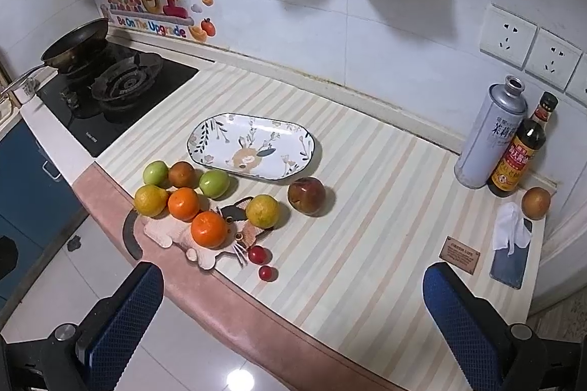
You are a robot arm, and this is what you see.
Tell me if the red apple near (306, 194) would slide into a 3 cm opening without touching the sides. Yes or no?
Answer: no
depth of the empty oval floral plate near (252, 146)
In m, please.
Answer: 0.673 m
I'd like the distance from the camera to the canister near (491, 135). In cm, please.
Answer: 47.1 cm
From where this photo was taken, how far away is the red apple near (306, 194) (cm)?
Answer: 53.4 cm
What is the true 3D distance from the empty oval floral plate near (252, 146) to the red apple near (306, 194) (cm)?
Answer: 20.2 cm
